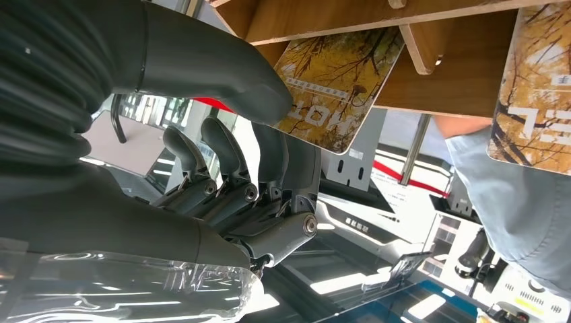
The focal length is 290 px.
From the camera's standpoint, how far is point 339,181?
1.23m

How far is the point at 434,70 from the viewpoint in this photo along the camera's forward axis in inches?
3.75

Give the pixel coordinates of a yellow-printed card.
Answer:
[332,94]

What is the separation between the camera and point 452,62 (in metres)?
0.09

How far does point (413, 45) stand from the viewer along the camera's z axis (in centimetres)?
8.6

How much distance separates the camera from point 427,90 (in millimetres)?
96

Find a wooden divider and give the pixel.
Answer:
(420, 44)
